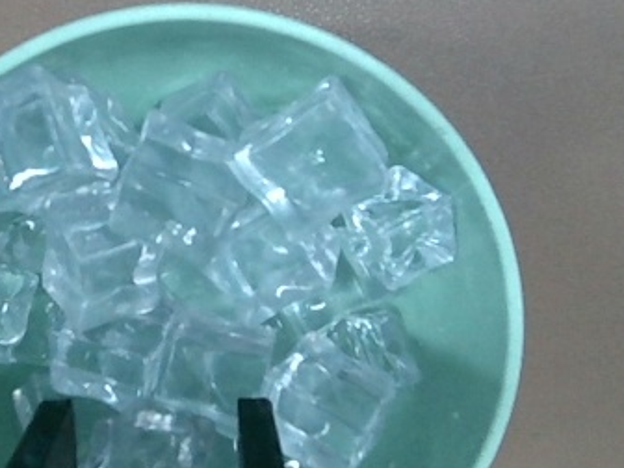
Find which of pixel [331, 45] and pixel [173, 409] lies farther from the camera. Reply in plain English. Between pixel [331, 45] and pixel [173, 409], the greater distance from the camera belongs to pixel [173, 409].
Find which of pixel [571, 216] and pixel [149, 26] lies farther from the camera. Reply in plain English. Between pixel [571, 216] and pixel [149, 26], the greater distance from the camera belongs to pixel [571, 216].
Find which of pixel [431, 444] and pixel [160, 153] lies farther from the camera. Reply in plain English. Between pixel [431, 444] and pixel [160, 153], the greater distance from the camera belongs to pixel [431, 444].
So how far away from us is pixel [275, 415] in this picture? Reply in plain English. The camera is separated from pixel [275, 415] by 16.3 cm.
